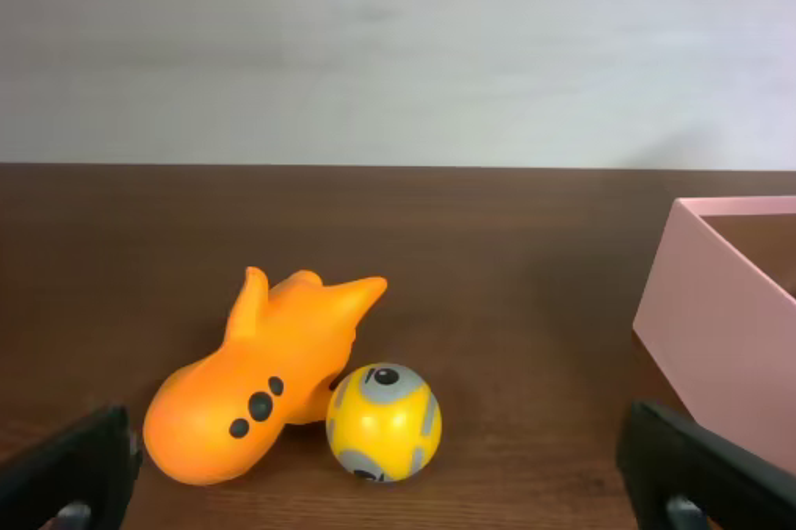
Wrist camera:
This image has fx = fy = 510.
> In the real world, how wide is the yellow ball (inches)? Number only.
2.2
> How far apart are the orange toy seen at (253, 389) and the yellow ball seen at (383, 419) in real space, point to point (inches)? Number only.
2.6
